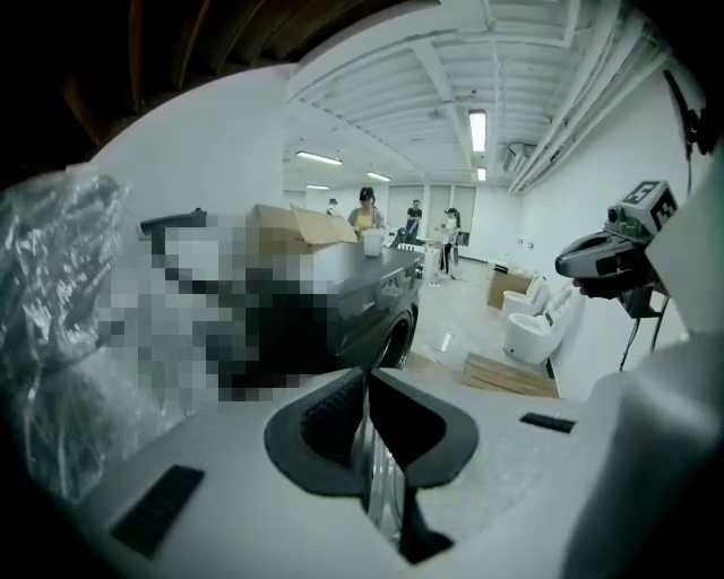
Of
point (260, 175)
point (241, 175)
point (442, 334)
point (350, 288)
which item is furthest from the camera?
point (442, 334)

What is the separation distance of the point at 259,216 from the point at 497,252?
632.1 centimetres

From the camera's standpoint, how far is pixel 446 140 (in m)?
2.408

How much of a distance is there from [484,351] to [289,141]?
4643 mm

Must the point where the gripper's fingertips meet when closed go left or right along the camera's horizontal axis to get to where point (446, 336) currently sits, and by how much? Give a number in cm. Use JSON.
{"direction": "right", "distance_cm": 97.4}

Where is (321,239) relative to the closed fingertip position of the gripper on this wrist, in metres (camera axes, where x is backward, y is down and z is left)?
(-0.839, -0.326, 0.254)

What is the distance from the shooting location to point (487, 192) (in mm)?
4412

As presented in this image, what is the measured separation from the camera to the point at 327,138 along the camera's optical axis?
8.506ft

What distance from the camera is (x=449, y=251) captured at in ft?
12.316

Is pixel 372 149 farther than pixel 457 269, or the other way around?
pixel 457 269

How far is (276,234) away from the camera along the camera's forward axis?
1024 mm

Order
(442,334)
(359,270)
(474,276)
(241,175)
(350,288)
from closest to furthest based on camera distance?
1. (350,288)
2. (359,270)
3. (241,175)
4. (442,334)
5. (474,276)

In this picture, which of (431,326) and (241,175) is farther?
(431,326)

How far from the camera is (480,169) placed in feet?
9.787

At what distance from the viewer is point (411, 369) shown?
113.6 cm

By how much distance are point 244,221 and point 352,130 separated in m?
2.609

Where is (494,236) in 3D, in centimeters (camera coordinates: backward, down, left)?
(-467.4, -161.9, -427.3)

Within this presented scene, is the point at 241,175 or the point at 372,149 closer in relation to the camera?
the point at 241,175

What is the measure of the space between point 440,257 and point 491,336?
2.513 m

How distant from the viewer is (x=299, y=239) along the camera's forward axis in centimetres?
86.9

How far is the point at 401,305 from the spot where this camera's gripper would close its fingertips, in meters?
0.448

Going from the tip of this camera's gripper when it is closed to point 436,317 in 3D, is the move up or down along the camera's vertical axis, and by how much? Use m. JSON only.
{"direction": "down", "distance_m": 0.385}

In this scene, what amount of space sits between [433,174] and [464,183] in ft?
4.106

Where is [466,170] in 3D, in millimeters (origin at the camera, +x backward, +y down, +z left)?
(-3651, -3126, -2745)

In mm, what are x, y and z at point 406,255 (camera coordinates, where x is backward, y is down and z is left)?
(-682, -129, -174)

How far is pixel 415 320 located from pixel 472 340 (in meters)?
1.497

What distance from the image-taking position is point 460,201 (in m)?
4.962
